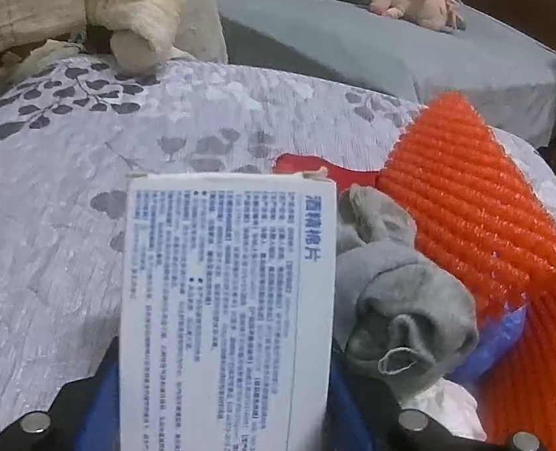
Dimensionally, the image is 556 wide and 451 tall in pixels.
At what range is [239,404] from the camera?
94 millimetres

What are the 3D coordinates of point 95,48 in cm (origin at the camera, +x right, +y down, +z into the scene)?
(-20.9, -21.4, 40.9)

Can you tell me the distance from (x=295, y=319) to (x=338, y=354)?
1.8 cm

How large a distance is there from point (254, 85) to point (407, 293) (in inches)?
11.93

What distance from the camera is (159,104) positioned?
1.045 feet

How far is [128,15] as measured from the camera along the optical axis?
32.0 cm

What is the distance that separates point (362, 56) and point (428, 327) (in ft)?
2.155

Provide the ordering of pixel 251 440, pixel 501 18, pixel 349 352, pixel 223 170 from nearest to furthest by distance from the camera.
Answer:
pixel 251 440 < pixel 349 352 < pixel 223 170 < pixel 501 18

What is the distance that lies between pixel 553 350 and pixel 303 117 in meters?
0.266

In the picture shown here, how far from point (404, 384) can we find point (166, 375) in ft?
0.243

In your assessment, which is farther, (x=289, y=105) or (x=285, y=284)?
(x=289, y=105)

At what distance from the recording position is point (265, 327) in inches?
3.88

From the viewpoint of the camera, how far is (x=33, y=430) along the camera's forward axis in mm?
64

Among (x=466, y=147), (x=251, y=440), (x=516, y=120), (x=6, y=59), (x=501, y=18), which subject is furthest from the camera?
(x=501, y=18)

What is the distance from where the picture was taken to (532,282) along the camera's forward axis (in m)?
0.124

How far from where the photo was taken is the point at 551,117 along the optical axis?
1.326 meters

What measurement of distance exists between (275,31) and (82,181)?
0.676 m

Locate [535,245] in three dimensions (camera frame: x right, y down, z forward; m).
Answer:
(0.095, 0.006, 0.127)

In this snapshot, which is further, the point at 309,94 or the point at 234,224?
the point at 309,94

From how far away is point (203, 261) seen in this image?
102 millimetres

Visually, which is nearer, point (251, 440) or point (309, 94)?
point (251, 440)

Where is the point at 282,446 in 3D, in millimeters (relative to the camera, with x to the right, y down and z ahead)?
(3, 56, 93)

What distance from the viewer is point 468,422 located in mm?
120
